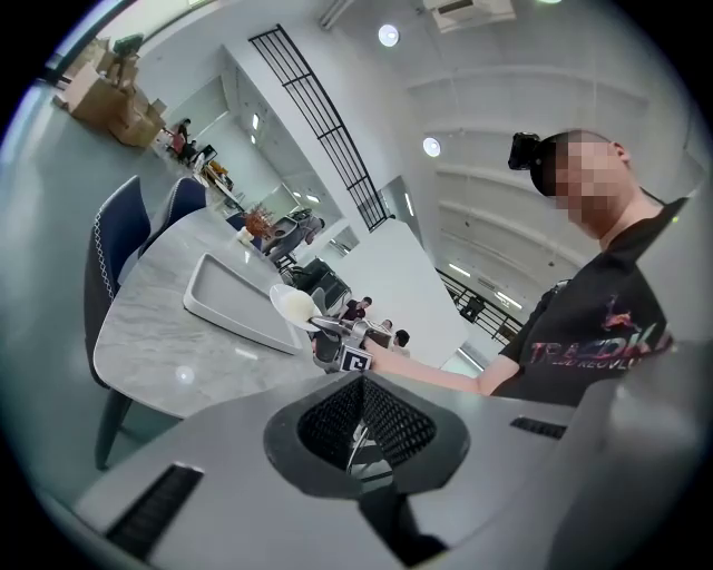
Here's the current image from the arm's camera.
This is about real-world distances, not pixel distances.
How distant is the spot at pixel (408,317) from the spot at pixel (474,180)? about 15.1 ft
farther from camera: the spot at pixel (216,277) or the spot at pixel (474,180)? the spot at pixel (474,180)
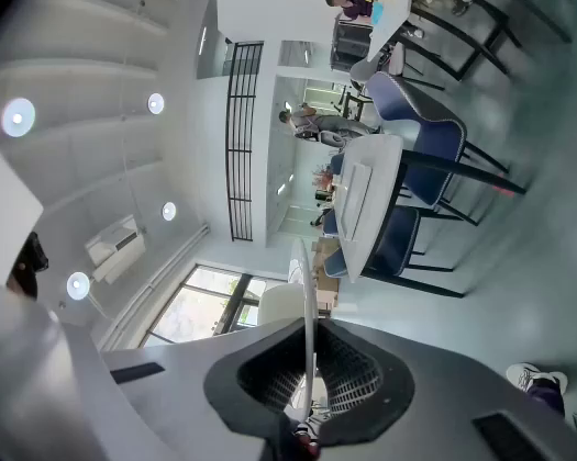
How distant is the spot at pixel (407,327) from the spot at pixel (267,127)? about 16.5 ft
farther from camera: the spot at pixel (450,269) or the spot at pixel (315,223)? the spot at pixel (315,223)
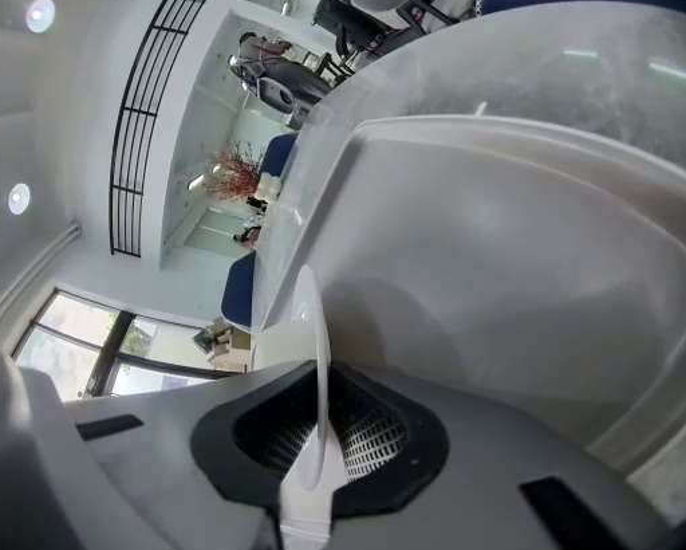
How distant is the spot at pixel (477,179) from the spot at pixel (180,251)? about 19.5 ft
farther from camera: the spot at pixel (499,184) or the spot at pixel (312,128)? the spot at pixel (312,128)
